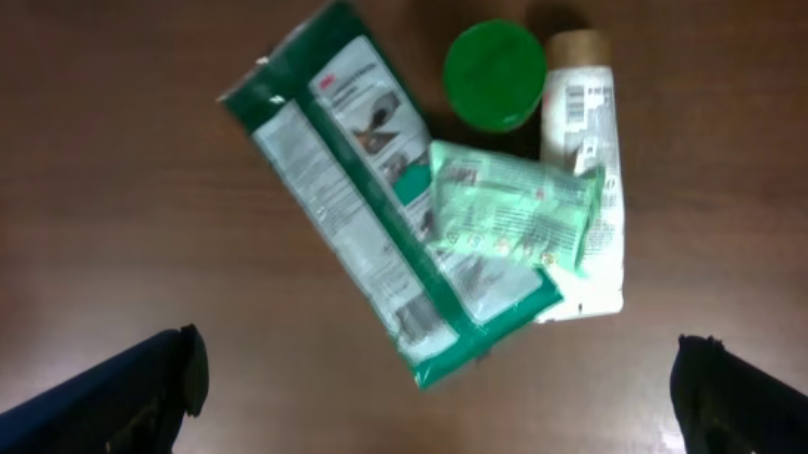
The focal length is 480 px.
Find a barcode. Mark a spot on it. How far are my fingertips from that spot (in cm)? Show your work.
Where the fingertips would meet: at (425, 363), depth ~ 9.5 cm
Barcode: at (419, 320), depth ~ 38.8 cm
Forward = object depth - fingertip depth = 38.8 - 9.5 = 29.3 cm
Right of the fingertips ~ -0.5 cm
Down from the fingertips ~ 7.3 cm
Distance = sqrt(forward**2 + right**2 + down**2) = sqrt(29.3**2 + (-0.5)**2 + 7.3**2) = 30.2 cm
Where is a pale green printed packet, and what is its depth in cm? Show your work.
Pixel: (513, 208)
Edges: (432, 194), (592, 221)
Size in the image = sqrt((592 - 432)**2 + (221 - 194)**2) = 162 px
Actual size ~ 11.4 cm
Depth = focal length * actual size / size in the image = 480 * 11.4 / 162 = 33.8 cm
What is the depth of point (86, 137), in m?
0.451
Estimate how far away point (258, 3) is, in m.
0.419
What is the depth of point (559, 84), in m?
0.335
